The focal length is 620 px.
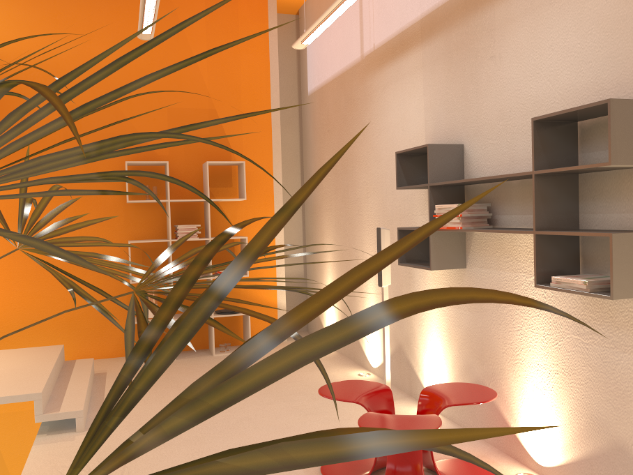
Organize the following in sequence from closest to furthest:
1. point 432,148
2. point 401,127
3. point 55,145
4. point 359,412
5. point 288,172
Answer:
point 55,145 < point 432,148 < point 359,412 < point 401,127 < point 288,172

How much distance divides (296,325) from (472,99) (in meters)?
3.34

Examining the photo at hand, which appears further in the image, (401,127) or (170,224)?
(170,224)

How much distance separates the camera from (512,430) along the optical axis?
60 cm

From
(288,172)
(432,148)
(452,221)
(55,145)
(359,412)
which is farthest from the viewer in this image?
(288,172)

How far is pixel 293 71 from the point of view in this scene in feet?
24.6

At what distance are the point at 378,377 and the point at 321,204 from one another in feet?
7.08

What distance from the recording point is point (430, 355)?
4.44 meters

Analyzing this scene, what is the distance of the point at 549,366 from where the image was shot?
10.4 ft

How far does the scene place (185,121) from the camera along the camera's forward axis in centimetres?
664

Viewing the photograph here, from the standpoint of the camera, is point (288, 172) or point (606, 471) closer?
point (606, 471)

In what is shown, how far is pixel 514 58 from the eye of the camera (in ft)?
11.0

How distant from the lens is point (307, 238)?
24.0ft

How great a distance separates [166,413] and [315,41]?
6456mm

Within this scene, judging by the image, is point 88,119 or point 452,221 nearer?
point 452,221

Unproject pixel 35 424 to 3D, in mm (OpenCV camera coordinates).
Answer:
(-2817, 1872, 6280)

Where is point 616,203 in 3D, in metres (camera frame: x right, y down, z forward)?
(1.32, -0.15, 2.69)

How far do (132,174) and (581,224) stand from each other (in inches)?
92.1

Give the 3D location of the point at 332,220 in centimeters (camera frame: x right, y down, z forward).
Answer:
(16, -18, 642)

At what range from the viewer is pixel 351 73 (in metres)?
5.74

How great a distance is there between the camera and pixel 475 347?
3.85 meters

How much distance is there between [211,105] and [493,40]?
12.6ft

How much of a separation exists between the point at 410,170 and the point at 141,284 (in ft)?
9.98
